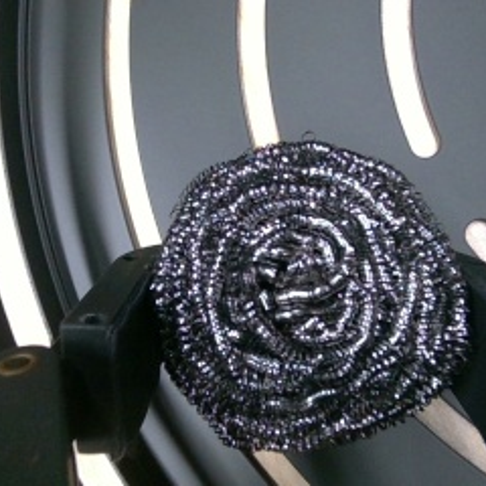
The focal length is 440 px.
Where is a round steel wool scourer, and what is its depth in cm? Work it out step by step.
Location: (310, 294)
Edges: (278, 143), (338, 441)
Size in the image = √((338 - 278)² + (441 - 143)²) = 304 px
Physical size ≈ 4.8 cm
Depth = focal length × physical size / size in the image = 440 × 4.8 / 304 = 6.9 cm
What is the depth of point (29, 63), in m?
0.135
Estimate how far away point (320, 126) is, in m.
0.123
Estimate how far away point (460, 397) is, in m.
0.083
